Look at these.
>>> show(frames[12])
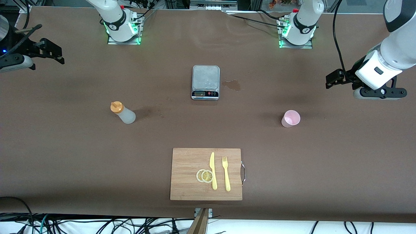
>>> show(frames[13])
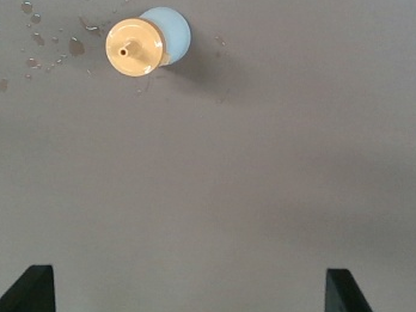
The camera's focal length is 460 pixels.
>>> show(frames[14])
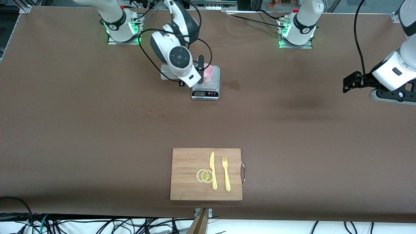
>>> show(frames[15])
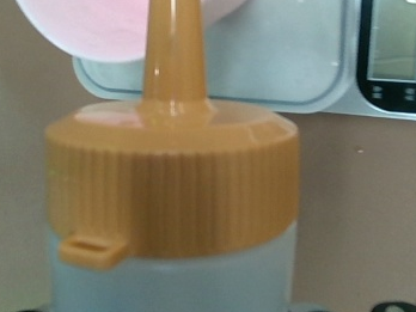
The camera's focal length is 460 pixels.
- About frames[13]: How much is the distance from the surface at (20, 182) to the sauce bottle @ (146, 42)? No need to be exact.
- 34 centimeters
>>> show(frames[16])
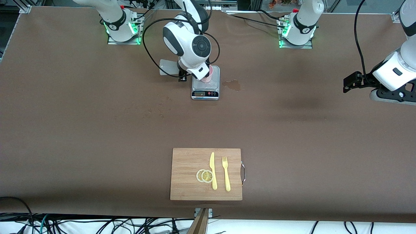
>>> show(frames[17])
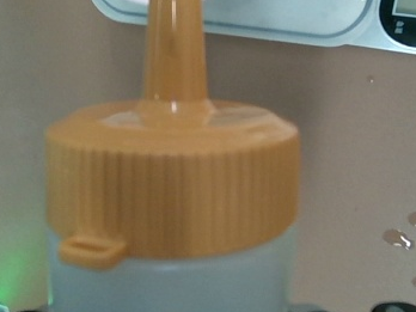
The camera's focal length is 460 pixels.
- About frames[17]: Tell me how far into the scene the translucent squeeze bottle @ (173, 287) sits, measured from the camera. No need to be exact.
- 8 centimeters
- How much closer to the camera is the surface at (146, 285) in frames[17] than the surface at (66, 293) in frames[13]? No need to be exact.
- 62 centimeters
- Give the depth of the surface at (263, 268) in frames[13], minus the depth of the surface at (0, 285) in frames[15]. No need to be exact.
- 27 centimeters
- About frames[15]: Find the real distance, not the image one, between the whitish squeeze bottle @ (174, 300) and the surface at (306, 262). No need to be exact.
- 22 centimeters
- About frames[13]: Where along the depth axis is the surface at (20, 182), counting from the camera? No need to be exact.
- 65 centimeters
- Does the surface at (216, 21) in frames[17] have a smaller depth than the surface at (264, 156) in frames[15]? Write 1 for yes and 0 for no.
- 0
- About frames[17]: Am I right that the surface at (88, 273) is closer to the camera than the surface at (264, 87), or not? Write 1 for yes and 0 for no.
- 1
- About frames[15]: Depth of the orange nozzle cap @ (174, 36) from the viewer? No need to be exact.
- 9 centimeters
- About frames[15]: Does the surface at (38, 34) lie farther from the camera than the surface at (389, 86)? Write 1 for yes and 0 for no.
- 1
